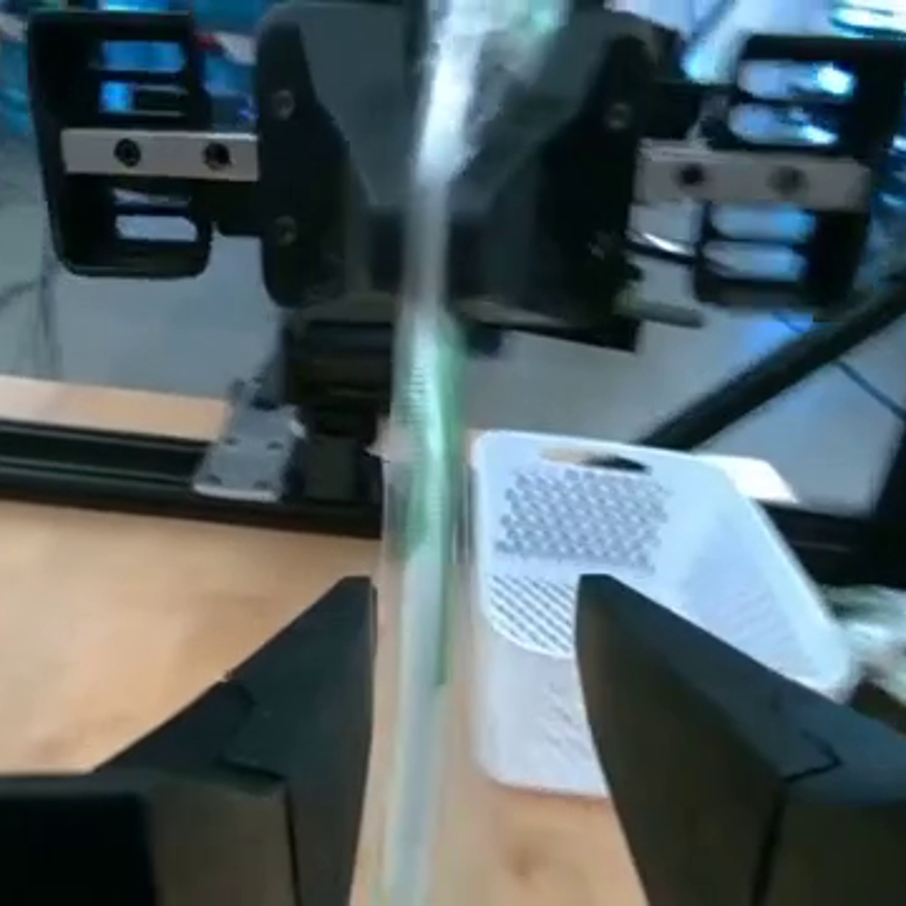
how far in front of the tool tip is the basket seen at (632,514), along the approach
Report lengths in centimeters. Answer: 34.1 centimeters
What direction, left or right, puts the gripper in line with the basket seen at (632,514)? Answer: right
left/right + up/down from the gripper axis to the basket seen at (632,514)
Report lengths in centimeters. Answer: right 12.7 centimeters, down 13.7 centimeters
